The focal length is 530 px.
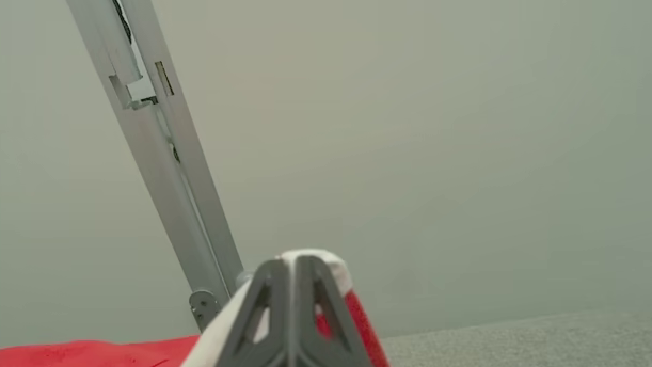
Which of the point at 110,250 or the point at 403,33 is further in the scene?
the point at 110,250

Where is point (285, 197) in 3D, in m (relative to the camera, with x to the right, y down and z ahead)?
(-0.046, 0.016, 0.595)

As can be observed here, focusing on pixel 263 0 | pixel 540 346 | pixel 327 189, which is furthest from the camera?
pixel 327 189

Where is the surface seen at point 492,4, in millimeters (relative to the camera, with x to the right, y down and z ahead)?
(150, -162, 510)

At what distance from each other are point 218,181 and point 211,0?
0.190m

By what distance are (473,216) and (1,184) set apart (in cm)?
54.1

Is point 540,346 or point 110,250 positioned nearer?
point 540,346

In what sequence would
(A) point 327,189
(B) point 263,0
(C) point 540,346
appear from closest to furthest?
1. (C) point 540,346
2. (B) point 263,0
3. (A) point 327,189

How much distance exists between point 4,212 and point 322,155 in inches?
15.23

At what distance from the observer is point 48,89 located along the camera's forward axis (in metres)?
0.536

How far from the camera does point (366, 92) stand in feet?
1.787

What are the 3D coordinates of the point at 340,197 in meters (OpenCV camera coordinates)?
(0.016, 0.016, 0.593)

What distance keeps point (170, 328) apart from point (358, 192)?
0.306m

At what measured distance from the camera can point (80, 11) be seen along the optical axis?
0.508 m

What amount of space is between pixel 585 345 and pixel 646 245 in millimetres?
381

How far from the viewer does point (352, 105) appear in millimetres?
549

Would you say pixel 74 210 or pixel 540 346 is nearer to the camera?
pixel 540 346

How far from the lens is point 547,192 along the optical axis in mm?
584

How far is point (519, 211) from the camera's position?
595 millimetres

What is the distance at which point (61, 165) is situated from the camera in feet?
1.871

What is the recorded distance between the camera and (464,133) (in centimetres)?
56.0

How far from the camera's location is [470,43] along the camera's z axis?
524mm

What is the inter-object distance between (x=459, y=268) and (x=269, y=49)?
1.075 feet
